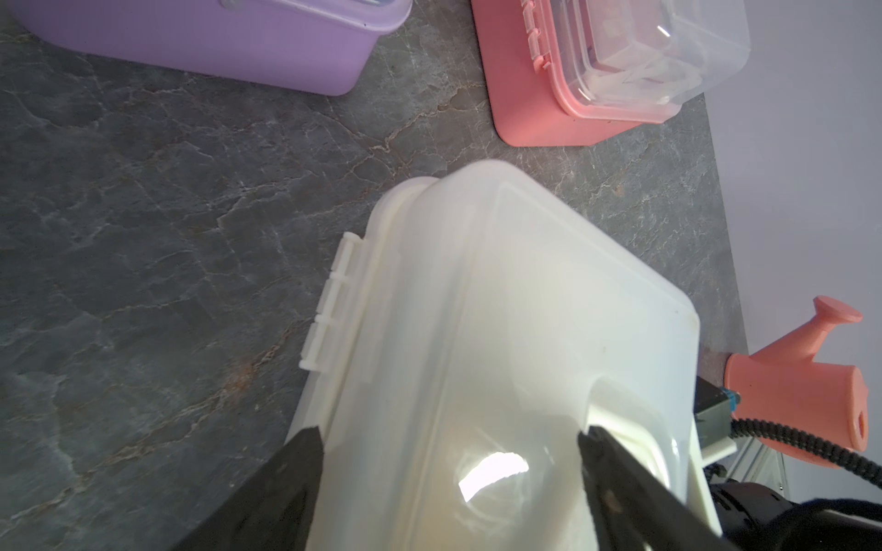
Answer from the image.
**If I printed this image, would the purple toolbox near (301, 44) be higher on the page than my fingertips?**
yes

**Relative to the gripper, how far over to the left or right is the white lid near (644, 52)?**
right: 0.116 m

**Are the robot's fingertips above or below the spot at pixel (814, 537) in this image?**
above

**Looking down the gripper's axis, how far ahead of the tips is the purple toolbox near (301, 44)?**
0.108 m

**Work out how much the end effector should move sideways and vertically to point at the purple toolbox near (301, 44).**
left: 0.066 m and up: 0.111 m

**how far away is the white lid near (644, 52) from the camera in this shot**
0.179 m

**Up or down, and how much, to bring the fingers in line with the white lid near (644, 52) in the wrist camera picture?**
up: 0.113 m

